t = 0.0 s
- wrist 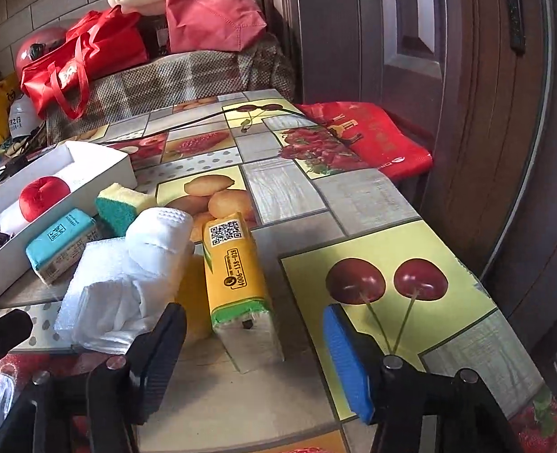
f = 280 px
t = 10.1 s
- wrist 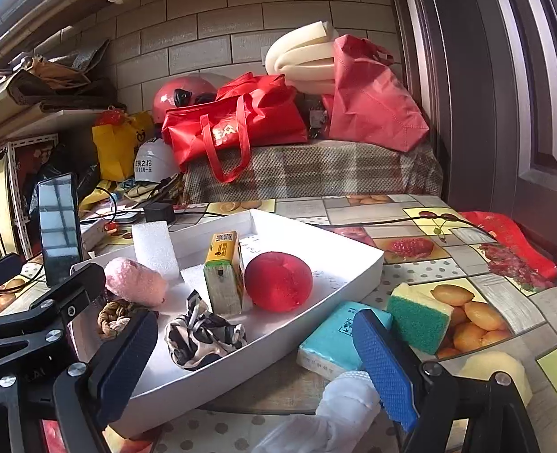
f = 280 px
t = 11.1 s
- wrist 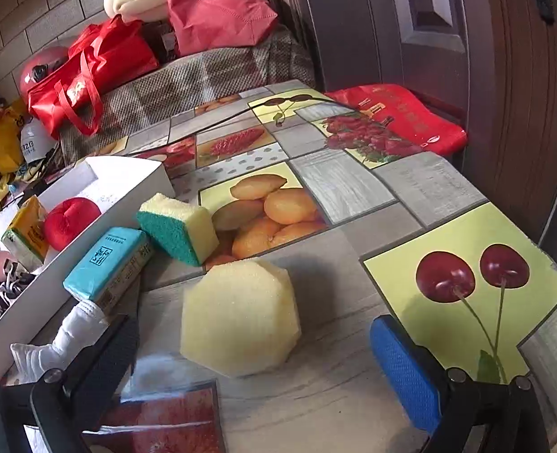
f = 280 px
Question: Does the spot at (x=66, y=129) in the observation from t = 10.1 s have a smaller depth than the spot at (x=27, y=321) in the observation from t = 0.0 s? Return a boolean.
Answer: False

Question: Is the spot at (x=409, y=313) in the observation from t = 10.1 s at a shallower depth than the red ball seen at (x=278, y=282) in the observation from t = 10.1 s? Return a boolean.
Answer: True

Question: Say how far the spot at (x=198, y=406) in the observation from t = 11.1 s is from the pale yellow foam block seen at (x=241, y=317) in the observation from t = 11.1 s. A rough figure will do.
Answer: 0.06m

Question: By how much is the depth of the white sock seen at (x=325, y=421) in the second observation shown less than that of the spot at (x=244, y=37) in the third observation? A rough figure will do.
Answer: 0.41m

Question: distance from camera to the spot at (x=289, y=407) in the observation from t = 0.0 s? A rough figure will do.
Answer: 0.12m

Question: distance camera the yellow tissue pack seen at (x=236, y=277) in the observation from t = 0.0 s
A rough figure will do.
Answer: 0.12m

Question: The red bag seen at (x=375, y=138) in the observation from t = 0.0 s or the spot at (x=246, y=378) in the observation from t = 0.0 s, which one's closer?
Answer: The spot at (x=246, y=378) in the observation from t = 0.0 s

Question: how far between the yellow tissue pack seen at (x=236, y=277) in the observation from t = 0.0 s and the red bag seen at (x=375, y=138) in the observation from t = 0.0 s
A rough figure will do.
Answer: 0.57m

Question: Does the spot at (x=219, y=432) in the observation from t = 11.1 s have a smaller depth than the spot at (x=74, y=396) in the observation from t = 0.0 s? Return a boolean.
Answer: False

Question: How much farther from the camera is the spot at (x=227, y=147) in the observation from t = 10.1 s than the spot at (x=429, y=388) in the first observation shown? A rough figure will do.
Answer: 0.66m

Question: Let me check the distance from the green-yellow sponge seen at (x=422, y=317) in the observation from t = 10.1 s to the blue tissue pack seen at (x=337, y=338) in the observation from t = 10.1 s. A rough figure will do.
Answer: 0.08m

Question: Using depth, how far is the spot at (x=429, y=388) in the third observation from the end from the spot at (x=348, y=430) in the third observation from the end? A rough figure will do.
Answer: 0.07m

